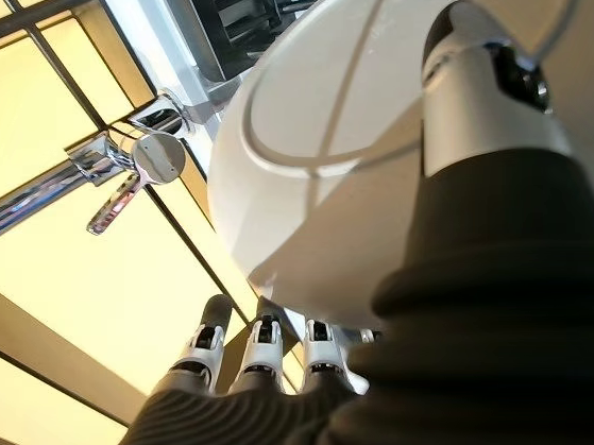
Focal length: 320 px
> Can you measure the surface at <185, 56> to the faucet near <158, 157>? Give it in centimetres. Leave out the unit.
9.5
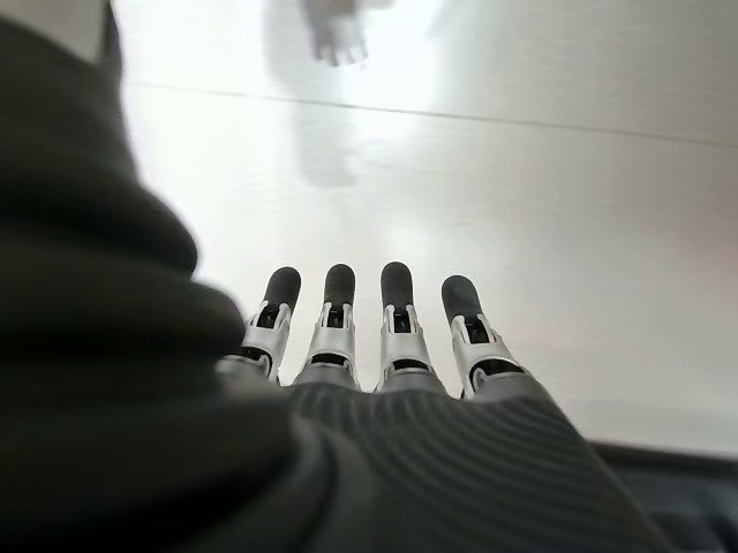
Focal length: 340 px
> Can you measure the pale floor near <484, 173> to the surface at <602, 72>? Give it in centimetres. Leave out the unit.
16.1
